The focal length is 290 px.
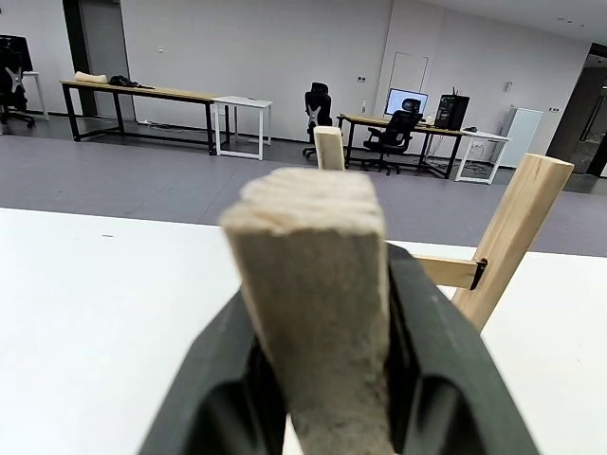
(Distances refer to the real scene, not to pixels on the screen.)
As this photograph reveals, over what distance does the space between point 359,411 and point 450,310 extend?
31mm

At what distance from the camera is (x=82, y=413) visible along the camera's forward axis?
23.5 cm

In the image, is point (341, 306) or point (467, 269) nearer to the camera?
point (341, 306)

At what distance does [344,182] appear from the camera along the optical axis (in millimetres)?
71

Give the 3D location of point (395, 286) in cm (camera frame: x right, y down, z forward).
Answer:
(1.8, 1.0, 6.4)

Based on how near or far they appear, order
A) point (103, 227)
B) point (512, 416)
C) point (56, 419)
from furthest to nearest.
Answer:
point (103, 227) > point (56, 419) > point (512, 416)

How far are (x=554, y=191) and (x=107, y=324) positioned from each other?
42.7 cm

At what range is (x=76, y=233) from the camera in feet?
1.474

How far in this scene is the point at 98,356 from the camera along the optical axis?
0.920ft

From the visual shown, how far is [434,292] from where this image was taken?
0.064 m

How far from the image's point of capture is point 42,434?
21.7cm

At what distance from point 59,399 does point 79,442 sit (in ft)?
0.159

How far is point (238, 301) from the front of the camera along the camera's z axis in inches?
2.58

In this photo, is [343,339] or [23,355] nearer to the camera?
[343,339]

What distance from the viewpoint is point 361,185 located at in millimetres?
70

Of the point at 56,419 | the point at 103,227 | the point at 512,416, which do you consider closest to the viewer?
the point at 512,416

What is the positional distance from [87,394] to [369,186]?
31.3 centimetres

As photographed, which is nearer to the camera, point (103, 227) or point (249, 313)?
point (249, 313)

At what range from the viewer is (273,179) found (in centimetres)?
7.2

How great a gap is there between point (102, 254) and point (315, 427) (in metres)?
0.463

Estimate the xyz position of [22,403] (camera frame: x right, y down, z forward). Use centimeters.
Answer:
(-24.3, 13.4, 23.3)

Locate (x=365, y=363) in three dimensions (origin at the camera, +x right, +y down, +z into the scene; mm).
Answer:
(11, 25, 60)

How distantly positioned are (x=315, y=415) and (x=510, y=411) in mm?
41
